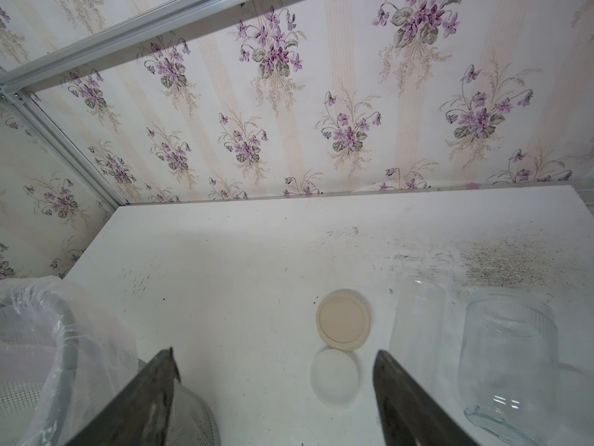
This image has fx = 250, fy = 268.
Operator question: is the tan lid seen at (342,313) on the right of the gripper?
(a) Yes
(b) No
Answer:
a
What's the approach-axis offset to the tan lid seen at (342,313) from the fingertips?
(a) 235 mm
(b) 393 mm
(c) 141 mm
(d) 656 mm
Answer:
a
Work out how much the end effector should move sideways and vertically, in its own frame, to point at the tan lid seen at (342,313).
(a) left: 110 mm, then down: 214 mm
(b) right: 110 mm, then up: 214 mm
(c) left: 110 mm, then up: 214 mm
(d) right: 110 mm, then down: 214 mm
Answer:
d
